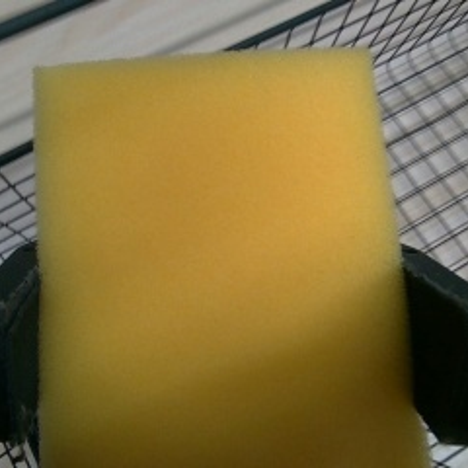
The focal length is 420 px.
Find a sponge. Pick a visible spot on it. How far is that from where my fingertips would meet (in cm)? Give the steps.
Where the fingertips would meet: at (211, 262), depth ≈ 11.4 cm
Sponge: at (223, 338), depth ≈ 7.0 cm
Forward = object depth − fingertip depth = 7.0 − 11.4 = -4.4 cm
Right of the fingertips ≈ -0.2 cm
Down from the fingertips ≈ 1.0 cm
Total distance = √(forward² + right² + down²) = √((-4.4)² + (-0.2)² + 1.0²) = 4.5 cm
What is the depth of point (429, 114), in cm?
20.9
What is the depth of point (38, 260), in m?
0.07
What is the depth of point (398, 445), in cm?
7.1
